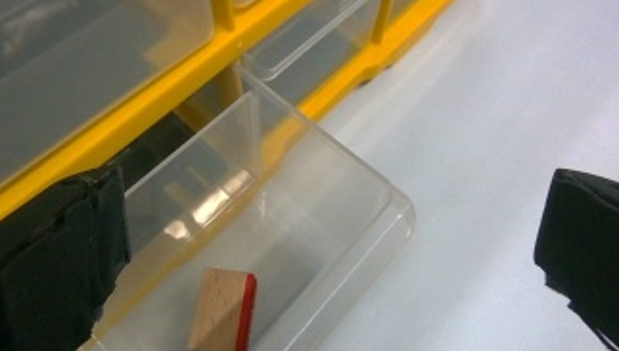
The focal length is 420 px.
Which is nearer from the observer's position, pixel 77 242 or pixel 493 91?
pixel 77 242

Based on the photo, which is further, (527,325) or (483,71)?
(483,71)

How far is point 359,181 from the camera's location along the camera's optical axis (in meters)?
0.148

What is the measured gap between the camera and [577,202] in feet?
0.237

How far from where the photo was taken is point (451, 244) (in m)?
0.241

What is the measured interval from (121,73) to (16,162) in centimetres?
3.9

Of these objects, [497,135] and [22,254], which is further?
[497,135]

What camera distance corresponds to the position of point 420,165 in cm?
26.3

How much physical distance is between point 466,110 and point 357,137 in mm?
80

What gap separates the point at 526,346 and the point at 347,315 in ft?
0.304

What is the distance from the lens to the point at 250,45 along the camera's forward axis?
15.9 centimetres

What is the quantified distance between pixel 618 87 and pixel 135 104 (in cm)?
32.9

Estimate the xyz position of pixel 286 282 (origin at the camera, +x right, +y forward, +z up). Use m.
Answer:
(-0.013, 0.224, -0.057)

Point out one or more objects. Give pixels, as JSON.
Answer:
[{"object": "pulled-out clear drawer", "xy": [309, 188]}]

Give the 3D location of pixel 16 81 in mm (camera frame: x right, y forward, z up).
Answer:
(-74, 100, 24)

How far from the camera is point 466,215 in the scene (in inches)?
9.85

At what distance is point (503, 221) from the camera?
250 mm

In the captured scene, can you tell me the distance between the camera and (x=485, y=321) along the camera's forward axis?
0.223 m
